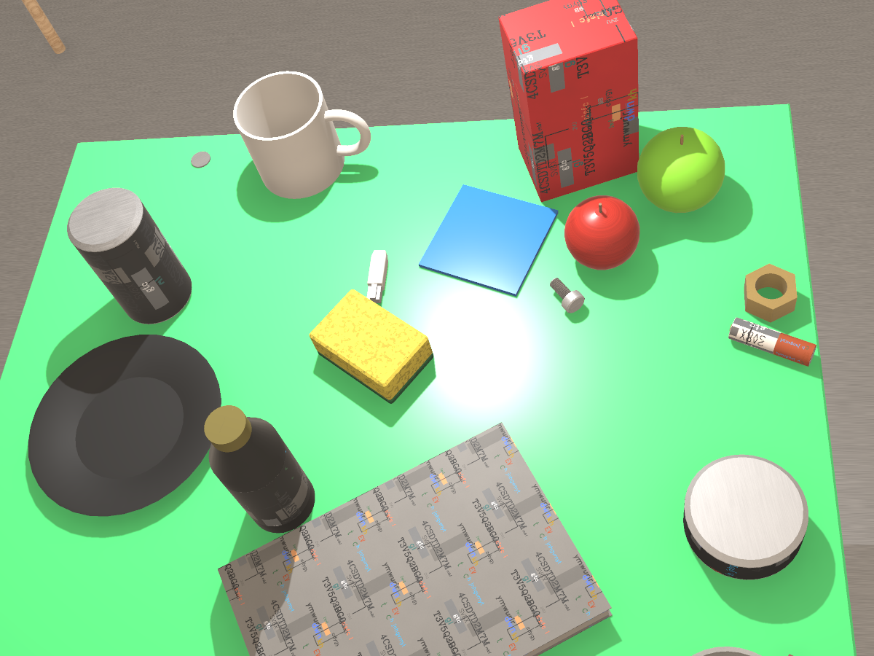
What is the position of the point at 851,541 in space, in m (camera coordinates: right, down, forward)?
(0.632, 0.326, 1.625)

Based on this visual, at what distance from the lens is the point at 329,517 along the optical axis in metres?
0.820

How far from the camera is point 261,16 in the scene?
8.130 ft

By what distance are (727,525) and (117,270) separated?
0.527 metres

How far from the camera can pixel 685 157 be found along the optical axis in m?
0.883

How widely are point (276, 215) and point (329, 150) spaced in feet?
0.264

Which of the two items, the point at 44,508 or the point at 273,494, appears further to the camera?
the point at 44,508

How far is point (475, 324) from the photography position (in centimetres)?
91.1

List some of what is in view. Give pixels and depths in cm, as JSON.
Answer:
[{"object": "bolt", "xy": [567, 296], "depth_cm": 88.9}, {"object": "box", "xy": [573, 92], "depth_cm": 86.2}]

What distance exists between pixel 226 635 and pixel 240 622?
2.6 cm

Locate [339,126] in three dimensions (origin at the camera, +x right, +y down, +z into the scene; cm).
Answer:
(-20.7, -42.6, 225.4)

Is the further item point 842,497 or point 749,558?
point 842,497

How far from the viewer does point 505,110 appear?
2.200 m

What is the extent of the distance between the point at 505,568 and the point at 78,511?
13.89 inches

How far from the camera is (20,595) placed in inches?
33.47

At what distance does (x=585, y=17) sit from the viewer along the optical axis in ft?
2.791

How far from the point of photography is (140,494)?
865 mm

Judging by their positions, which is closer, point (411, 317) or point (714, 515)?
point (714, 515)
